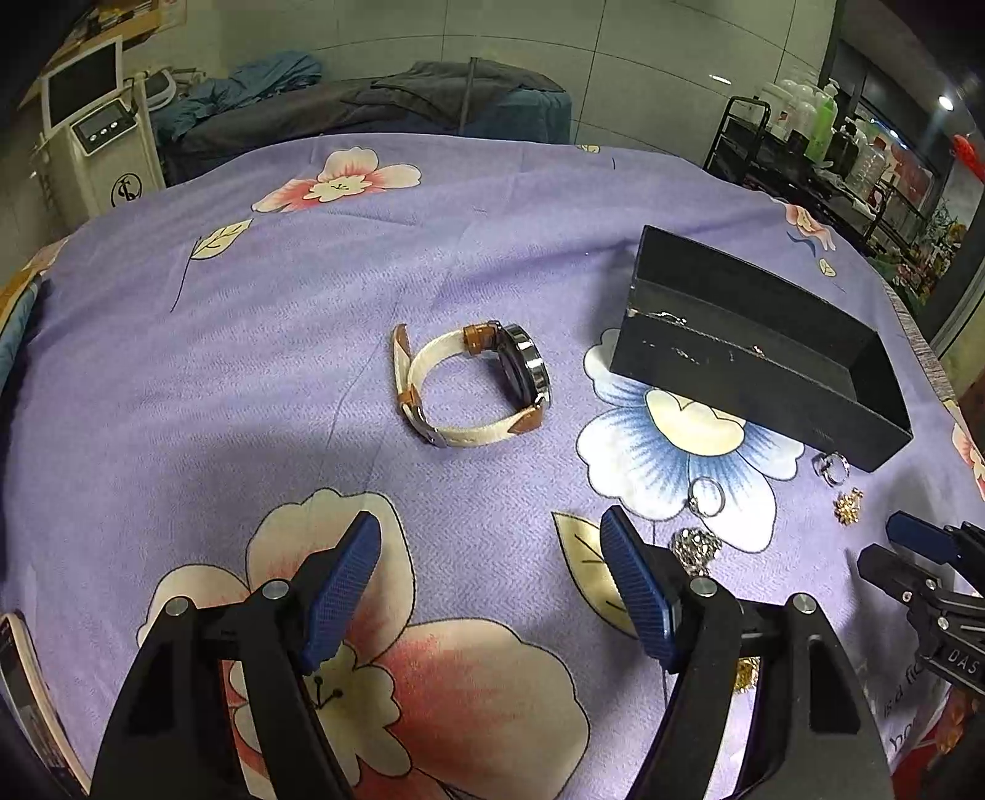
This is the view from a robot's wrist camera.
The picture puts the black box @ (771, 326) at a depth of 20.7 cm.
The watch @ (521, 362) measures 6.9 cm across.
The actual distance between the lilac flowered cloth @ (183, 398) and the black box @ (771, 326) is close to 36.8 cm.
From the viewpoint of this photo, the watch @ (521, 362) is 15.6 cm away.
